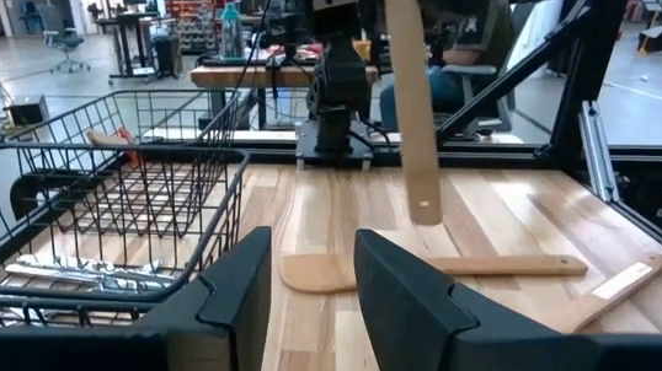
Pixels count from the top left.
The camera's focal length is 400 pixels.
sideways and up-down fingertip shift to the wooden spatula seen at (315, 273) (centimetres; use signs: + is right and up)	+3, -17
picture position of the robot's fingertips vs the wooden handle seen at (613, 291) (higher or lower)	higher
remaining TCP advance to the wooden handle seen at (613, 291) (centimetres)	21
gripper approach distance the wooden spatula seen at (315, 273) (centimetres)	26
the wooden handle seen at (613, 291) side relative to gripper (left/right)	right
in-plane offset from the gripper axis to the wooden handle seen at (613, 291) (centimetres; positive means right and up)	+30, -16
